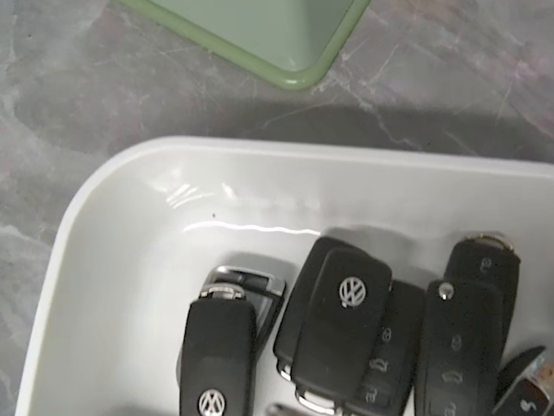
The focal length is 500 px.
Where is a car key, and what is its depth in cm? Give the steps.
Location: (352, 281)
Endpoints: (304, 320), (373, 342)
Apparent size = √((373 − 304)² + (342 − 320)²) = 72 px
Real size ≈ 3.3 cm
Depth = focal length × real size ÷ apparent size = 500 × 3.3 ÷ 72 = 22.9 cm
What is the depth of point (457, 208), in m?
0.225
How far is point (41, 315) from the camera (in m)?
0.206
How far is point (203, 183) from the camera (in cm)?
23.5
